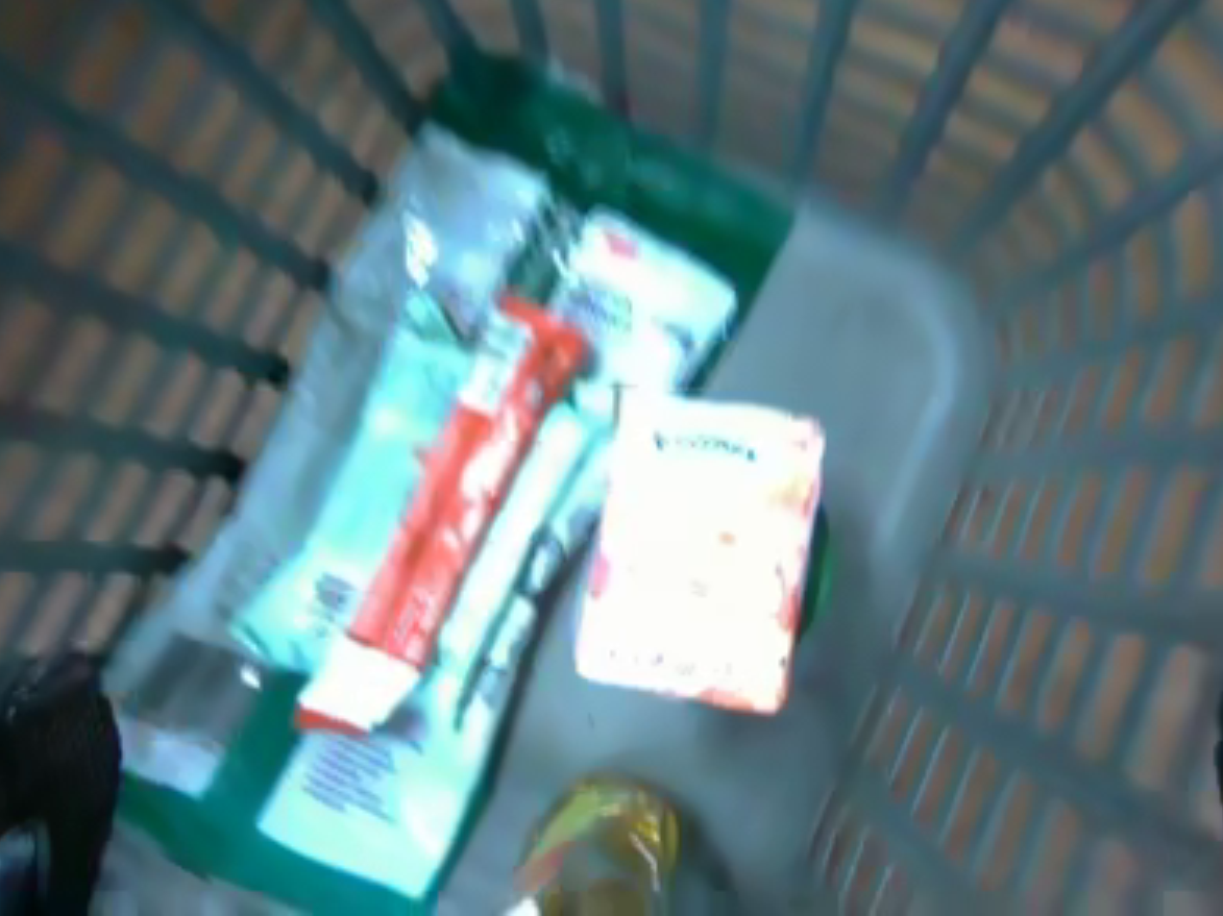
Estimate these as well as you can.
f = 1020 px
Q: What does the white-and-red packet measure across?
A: 5.1 centimetres
